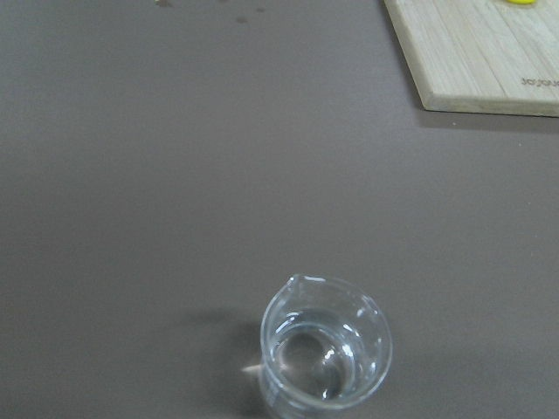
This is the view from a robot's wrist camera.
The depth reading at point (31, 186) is 25.1 cm.
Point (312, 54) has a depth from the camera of 36.4 cm.
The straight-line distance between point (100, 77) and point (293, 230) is 20.1 cm.
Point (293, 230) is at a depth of 25.2 cm.
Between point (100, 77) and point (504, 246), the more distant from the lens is point (100, 77).
